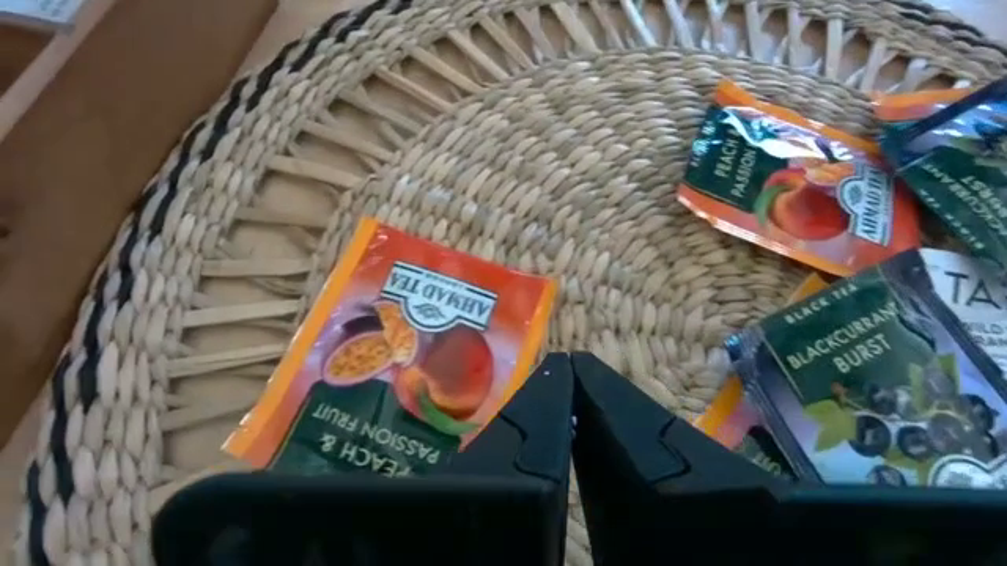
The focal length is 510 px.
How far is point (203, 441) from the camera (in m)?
0.133
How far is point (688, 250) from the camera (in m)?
0.159
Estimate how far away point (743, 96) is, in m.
0.183
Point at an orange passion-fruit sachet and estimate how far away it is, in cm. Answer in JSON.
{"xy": [792, 186], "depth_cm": 16.4}
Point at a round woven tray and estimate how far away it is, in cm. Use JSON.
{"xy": [483, 120], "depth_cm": 18.1}
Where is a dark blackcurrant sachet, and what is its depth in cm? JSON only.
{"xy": [875, 387], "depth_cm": 12.9}
